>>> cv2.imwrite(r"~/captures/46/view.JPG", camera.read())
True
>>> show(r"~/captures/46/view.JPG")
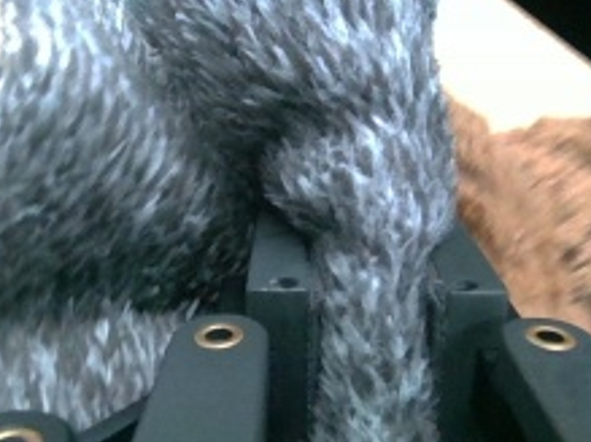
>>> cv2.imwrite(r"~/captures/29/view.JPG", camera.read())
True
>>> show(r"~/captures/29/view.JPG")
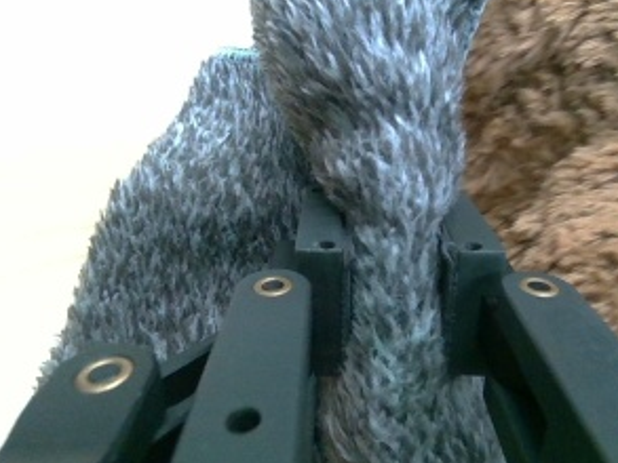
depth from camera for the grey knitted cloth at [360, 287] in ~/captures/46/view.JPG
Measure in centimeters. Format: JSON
{"value_cm": 8.5}
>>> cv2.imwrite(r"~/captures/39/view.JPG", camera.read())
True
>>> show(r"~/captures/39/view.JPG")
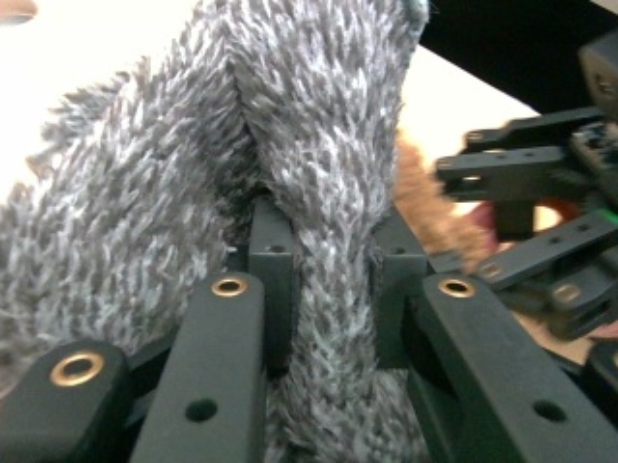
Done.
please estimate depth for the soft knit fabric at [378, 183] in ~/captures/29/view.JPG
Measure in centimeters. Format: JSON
{"value_cm": 8.5}
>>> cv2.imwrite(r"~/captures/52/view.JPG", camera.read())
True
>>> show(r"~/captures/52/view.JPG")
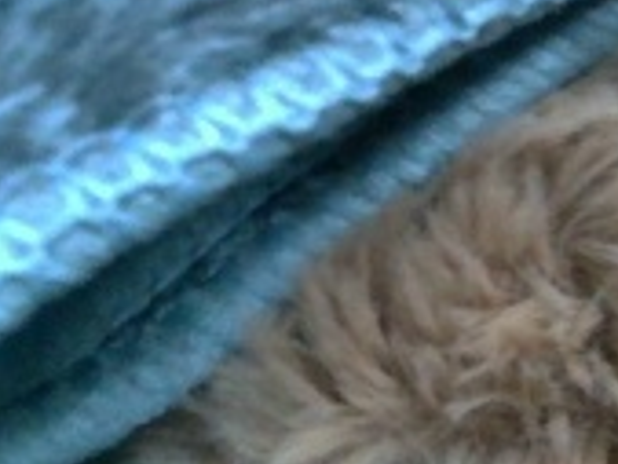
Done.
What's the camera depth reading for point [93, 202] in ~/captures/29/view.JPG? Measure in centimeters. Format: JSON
{"value_cm": 17.5}
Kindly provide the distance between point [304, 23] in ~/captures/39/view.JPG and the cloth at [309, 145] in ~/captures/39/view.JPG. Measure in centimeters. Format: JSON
{"value_cm": 2.6}
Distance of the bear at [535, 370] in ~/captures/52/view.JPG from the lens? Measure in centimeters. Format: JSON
{"value_cm": 6.6}
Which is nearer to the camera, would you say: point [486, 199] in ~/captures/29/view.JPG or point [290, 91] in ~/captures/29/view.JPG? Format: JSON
{"value": "point [290, 91] in ~/captures/29/view.JPG"}
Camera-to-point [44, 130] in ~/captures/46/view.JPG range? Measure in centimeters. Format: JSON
{"value_cm": 9.2}
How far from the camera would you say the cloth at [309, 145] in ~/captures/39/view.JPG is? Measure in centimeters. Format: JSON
{"value_cm": 8.9}
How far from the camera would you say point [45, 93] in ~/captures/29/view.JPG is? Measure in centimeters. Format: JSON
{"value_cm": 19.9}
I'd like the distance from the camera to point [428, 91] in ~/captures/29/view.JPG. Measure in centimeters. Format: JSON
{"value_cm": 8.6}
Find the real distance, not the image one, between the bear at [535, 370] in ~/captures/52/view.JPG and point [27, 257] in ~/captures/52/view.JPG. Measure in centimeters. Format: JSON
{"value_cm": 4.1}
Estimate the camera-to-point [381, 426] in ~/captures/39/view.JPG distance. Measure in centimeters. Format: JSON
{"value_cm": 8.3}
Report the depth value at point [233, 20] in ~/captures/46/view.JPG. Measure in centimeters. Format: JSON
{"value_cm": 9.3}
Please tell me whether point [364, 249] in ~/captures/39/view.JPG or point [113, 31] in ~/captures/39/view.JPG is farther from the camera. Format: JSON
{"value": "point [113, 31] in ~/captures/39/view.JPG"}
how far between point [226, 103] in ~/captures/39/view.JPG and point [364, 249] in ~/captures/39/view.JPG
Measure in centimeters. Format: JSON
{"value_cm": 4.5}
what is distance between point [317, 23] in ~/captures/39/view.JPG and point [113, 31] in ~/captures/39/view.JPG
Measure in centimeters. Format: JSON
{"value_cm": 30.5}
